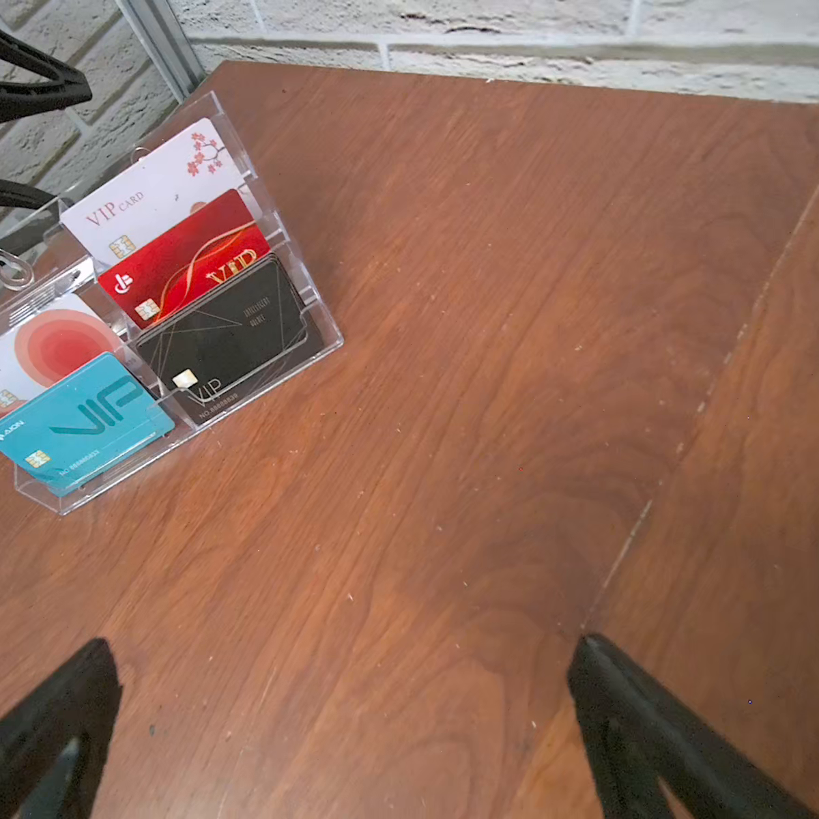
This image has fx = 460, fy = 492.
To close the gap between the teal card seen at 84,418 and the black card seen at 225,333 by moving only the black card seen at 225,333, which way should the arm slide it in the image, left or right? Left
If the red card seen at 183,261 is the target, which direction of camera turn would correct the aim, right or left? Left
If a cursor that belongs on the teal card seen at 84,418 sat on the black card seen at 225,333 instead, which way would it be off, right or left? Right
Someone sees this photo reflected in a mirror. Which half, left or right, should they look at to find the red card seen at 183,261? Right
